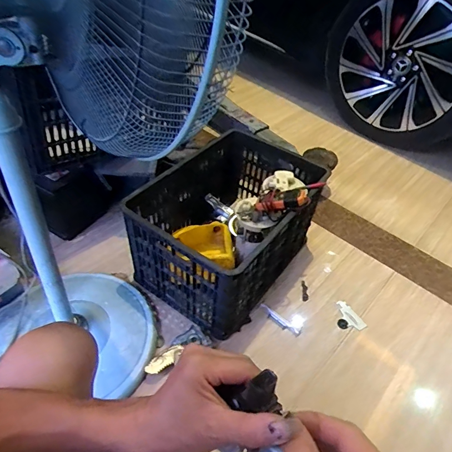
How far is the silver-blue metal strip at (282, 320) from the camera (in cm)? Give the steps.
Opposite edges: (260, 306), (300, 334)
Real size ≈ 12.9 cm
Size in pixels = √((300 - 260)² + (334 - 306)²) = 49 px
Focal length ≈ 370 px
Distance = focal length × real size / size in pixels = 370 × 12.9 / 49 = 97.4 cm
